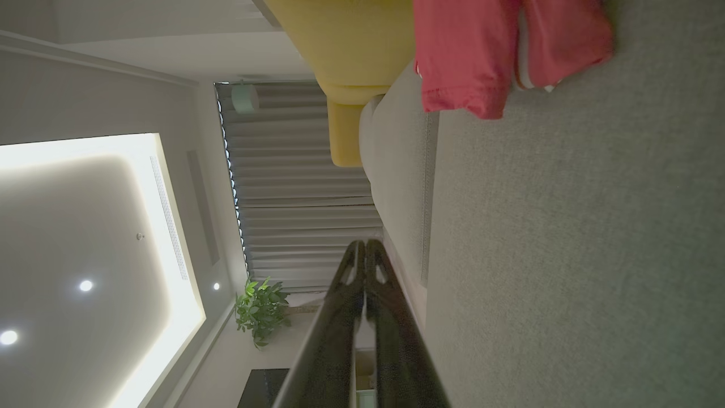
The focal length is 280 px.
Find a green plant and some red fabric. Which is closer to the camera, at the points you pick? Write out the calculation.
Green plant: pixel (260, 305), depth ≈ 336.6 cm
Red fabric: pixel (467, 29), depth ≈ 15.3 cm
Depths: 15.3 < 336.6
Closer: red fabric
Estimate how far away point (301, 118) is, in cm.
342.4
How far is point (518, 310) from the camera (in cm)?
18.0
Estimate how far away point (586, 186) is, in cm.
12.8
